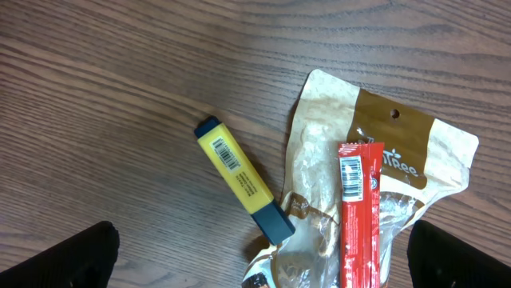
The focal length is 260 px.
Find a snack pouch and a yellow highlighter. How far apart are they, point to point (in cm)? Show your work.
Snack pouch: at (343, 114), depth ~ 20.3 cm
Yellow highlighter: at (217, 142), depth ~ 20.4 cm
Offset in the image plane ~ 10.1 cm
Depth offset = 20.4 - 20.3 = 0.1 cm
Total distance = sqrt(offset in the image plane**2 + depth offset**2) = sqrt(10.1**2 + 0.1**2) = 10.1 cm
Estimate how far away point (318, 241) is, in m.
0.21
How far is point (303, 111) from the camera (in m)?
0.20
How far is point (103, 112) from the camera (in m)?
0.21
